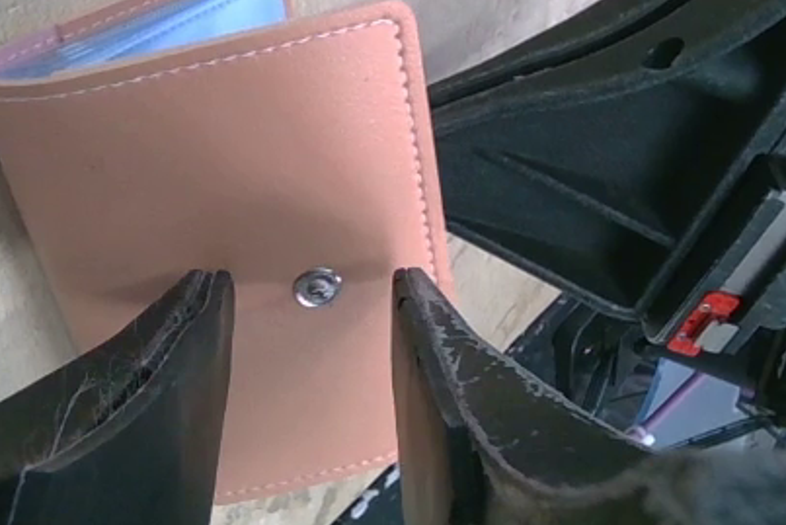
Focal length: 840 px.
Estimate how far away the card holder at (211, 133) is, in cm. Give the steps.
Real size: about 7.3 cm
Edges: (61, 308), (434, 159)
Apparent size = sqrt((434 - 61)^2 + (308 - 159)^2) = 402 px
Distance from the camera = focal length * real size / apparent size = 840 * 7.3 / 402 = 15.3 cm
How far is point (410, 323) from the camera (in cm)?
11.4
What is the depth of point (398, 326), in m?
0.126
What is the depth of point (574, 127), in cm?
18.6
